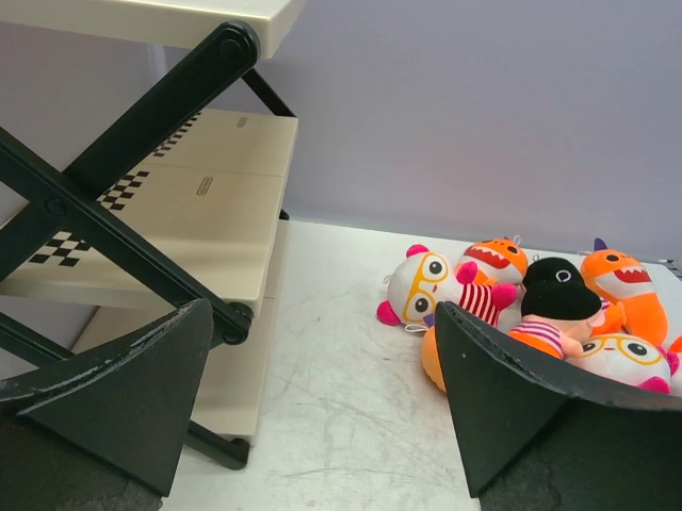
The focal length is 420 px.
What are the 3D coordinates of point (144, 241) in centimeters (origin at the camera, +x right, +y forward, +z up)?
(-13.2, 28.3, 1.3)

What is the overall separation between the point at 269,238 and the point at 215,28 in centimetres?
21.1

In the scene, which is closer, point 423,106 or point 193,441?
point 193,441

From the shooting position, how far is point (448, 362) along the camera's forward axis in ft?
0.436

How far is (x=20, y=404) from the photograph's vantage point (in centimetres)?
6.1

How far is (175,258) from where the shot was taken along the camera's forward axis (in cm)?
37.0

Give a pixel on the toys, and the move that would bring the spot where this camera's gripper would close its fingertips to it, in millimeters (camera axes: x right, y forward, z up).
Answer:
(505,293), offset (260, 490, -33)

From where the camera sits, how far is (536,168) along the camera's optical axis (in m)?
0.859

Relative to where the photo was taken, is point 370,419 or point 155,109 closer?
point 155,109

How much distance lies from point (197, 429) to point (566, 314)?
0.516 metres

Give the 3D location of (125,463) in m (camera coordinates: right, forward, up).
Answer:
(-0.046, 0.090, -0.044)

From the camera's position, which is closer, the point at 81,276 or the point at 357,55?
the point at 81,276

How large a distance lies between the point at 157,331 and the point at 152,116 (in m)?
0.173

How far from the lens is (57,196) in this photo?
25.3 centimetres

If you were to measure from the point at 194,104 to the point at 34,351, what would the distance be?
9.96 inches

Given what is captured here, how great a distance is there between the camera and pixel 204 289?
1.014ft

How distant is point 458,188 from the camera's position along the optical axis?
0.888 m

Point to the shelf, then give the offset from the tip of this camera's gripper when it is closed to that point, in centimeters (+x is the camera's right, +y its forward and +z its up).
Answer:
[213,202], offset (-13.0, 30.3, 7.9)

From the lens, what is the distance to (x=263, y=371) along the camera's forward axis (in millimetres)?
535
